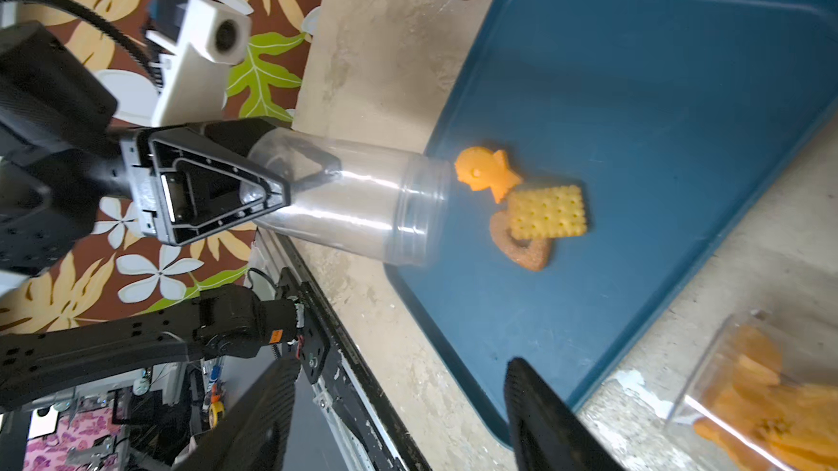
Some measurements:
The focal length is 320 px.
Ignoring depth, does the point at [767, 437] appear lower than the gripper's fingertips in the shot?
Yes.
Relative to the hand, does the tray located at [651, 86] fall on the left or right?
I'm going with right.
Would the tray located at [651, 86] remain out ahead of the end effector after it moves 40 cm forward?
no
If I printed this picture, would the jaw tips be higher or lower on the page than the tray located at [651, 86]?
In the picture, the jaw tips appear lower than the tray located at [651, 86].
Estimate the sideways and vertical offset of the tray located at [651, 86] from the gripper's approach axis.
Move the gripper 15.7 cm right and 5.4 cm up.
